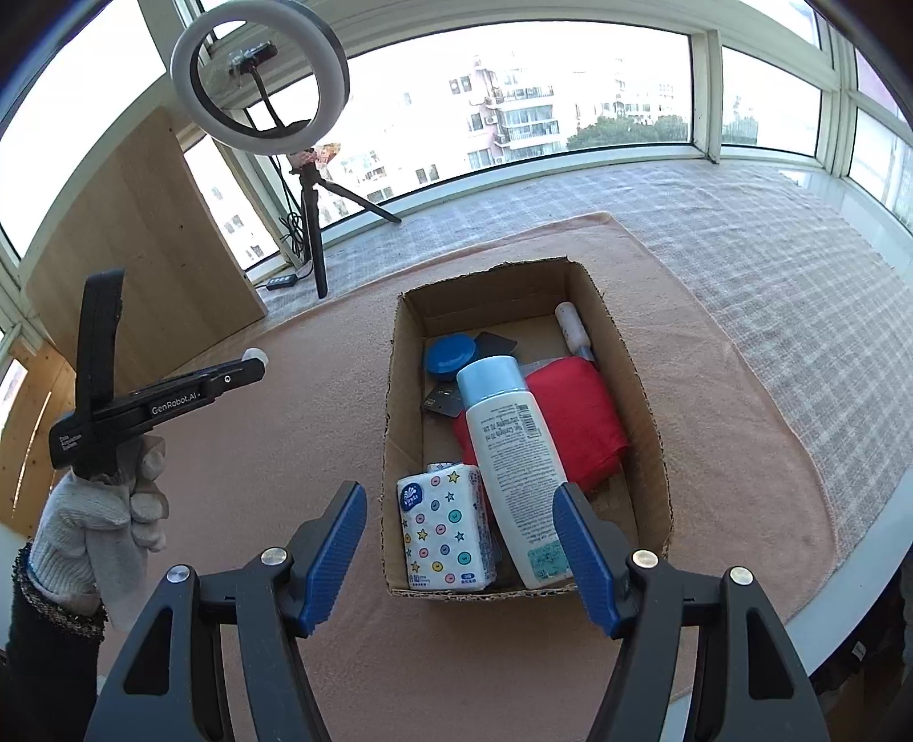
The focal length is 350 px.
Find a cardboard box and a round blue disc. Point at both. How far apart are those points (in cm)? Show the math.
Cardboard box: at (512, 299), depth ≈ 31.9 cm
Round blue disc: at (455, 351), depth ≈ 30.7 cm
Gap across the image ≈ 7.4 cm
Depth gap = 31.9 - 30.7 = 1.2 cm
Total distance = √(gap across the image² + depth gap²) = √(7.4² + 1.2²) = 7.5 cm
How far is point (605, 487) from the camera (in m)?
0.226
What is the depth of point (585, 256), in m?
0.373
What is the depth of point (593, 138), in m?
0.588
